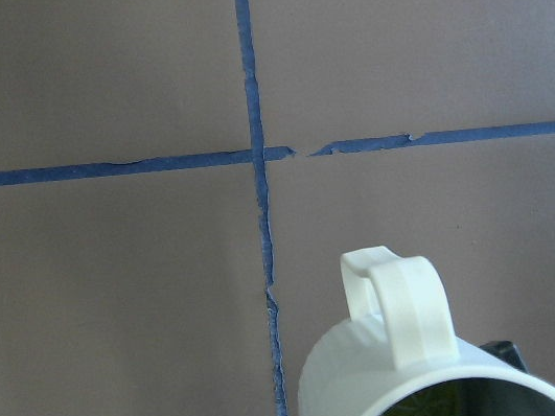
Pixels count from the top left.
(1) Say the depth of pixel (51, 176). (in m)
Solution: approx. 0.349 m
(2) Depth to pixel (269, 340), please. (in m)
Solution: approx. 0.388 m
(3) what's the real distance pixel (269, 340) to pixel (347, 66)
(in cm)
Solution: approx. 22.4 cm
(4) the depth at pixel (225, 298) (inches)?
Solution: approx. 14.9 in
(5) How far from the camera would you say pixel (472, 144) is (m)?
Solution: approx. 0.402 m
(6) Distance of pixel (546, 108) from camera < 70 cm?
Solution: yes
